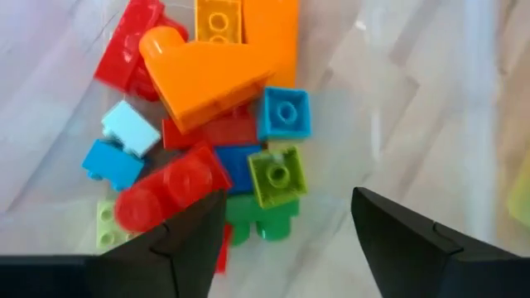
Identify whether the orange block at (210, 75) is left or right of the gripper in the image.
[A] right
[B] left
B
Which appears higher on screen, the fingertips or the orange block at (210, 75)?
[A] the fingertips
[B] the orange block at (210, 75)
B
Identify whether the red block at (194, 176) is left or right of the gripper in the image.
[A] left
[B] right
A
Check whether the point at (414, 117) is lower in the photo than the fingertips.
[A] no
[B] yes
A
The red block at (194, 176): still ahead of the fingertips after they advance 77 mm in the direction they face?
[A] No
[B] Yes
A
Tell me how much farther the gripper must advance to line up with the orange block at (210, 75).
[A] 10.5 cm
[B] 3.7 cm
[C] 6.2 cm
C
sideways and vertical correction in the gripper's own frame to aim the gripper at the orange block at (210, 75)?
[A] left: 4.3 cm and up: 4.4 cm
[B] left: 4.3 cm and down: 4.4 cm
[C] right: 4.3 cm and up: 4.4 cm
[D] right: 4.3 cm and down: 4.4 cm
A
